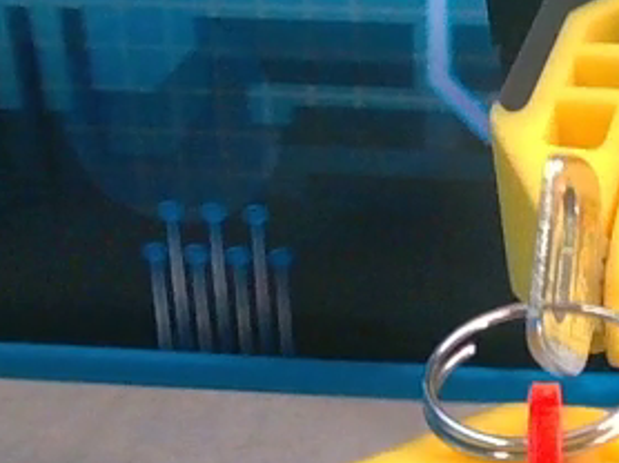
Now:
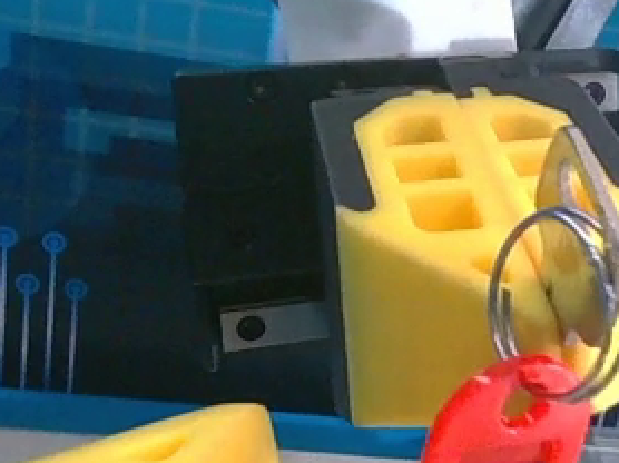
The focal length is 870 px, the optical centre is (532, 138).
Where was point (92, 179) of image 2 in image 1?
[281, 150]
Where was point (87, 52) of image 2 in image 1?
[261, 26]
